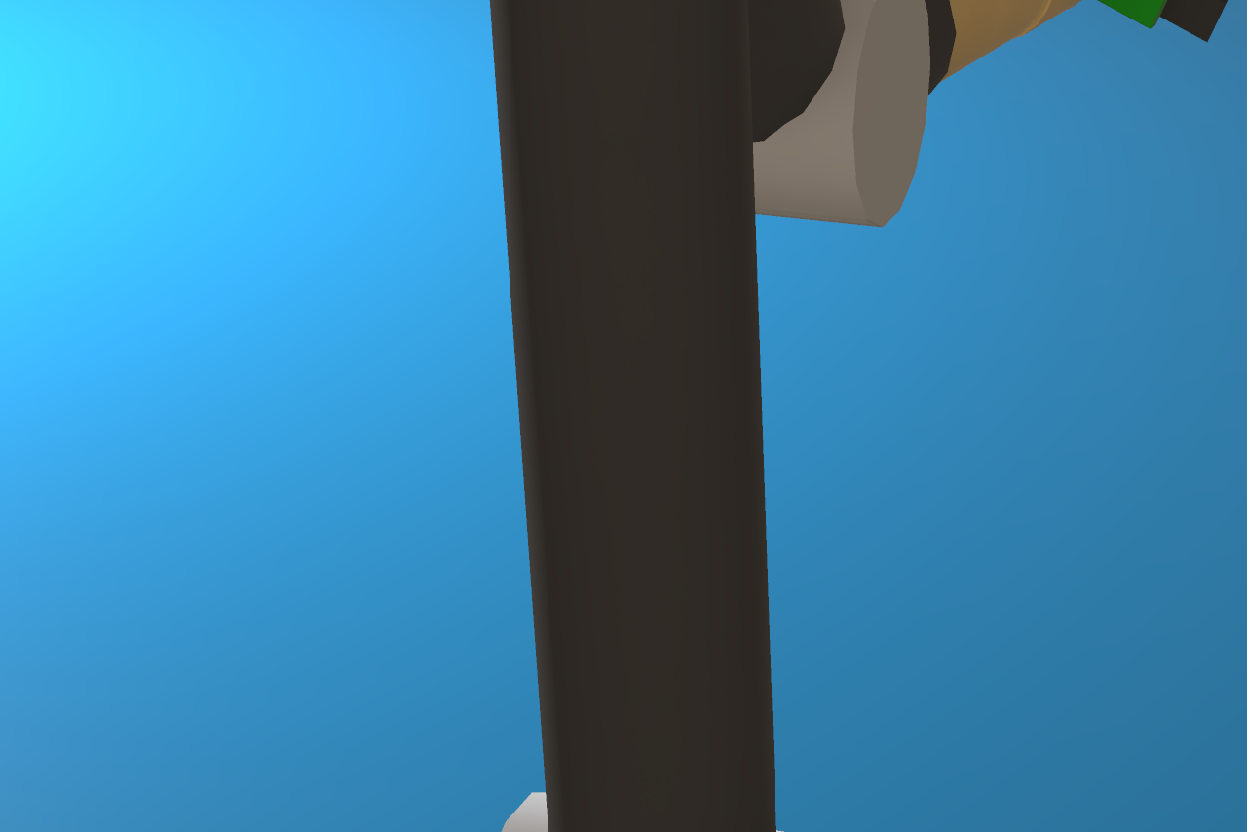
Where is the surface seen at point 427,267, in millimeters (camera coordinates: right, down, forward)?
(-98, -74, 1608)

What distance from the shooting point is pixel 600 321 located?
0.641m

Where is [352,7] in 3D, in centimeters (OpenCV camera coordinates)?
(-18.0, -27.1, 214.1)

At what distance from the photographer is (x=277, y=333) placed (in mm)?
1515

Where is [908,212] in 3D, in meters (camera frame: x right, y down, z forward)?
(0.149, -0.106, 1.687)

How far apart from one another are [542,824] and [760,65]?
18.7 centimetres

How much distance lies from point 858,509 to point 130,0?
3.329 feet

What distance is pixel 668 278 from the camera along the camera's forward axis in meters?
0.637

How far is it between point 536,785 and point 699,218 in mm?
472

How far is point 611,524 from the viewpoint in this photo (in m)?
0.661

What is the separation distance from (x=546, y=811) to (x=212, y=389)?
734 mm

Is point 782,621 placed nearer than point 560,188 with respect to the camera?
No

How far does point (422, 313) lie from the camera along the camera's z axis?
154.1 cm

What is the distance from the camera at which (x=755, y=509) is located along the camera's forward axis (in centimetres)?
67.6

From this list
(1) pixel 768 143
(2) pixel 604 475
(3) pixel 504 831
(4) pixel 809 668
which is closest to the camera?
(2) pixel 604 475

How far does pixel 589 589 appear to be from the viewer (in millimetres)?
670

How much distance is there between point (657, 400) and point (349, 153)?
1.178 m

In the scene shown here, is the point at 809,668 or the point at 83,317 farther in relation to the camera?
the point at 83,317

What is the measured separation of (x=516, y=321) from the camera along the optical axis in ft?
2.158

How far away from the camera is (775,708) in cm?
112.9

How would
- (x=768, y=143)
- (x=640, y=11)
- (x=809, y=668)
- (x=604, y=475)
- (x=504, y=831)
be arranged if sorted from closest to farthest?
(x=640, y=11) < (x=604, y=475) < (x=504, y=831) < (x=768, y=143) < (x=809, y=668)

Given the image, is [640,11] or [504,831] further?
[504,831]

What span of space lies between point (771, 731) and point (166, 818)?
1.315ft
